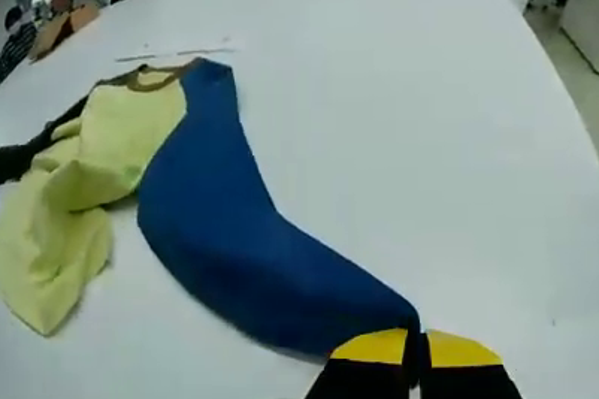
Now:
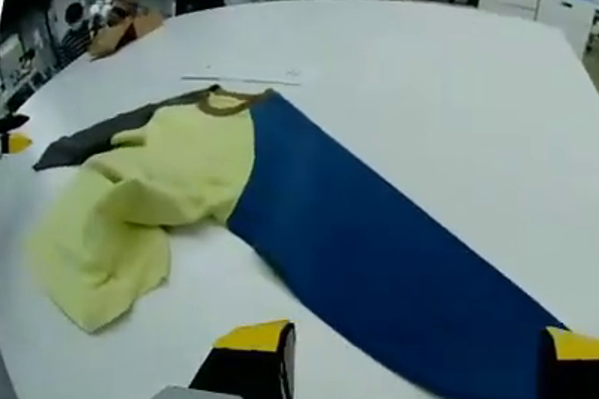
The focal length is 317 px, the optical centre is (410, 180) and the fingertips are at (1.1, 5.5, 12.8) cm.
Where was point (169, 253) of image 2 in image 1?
[110, 232]
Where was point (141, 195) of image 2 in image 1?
[79, 176]
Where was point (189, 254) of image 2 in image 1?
[129, 229]
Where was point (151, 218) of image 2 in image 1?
[91, 200]
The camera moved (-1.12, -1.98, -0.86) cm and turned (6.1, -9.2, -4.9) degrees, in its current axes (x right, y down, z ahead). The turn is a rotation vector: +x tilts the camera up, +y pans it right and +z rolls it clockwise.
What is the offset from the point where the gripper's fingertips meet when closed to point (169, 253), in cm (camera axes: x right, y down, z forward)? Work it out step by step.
In image 1: (110, 232)
Lens distortion: too large to triangulate
Depth by eye ~ 20.0 cm
Right of the camera ~ -19.8 cm
Down from the camera ~ 5.9 cm
Offset = (right, down, depth) - fingertips = (-19.8, 5.9, 20.0) - (1.1, 5.5, 12.8) = (-20.9, 0.4, 7.2) cm
Between the fingers? no
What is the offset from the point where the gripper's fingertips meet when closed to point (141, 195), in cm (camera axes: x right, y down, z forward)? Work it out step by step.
In image 1: (79, 176)
Lens distortion: too large to triangulate
Depth by eye ~ 19.6 cm
Right of the camera ~ -22.8 cm
Down from the camera ~ 1.2 cm
Offset = (right, down, depth) - fingertips = (-22.8, 1.2, 19.6) - (1.1, 5.5, 12.8) = (-23.9, -4.3, 6.8) cm
Between the fingers? no
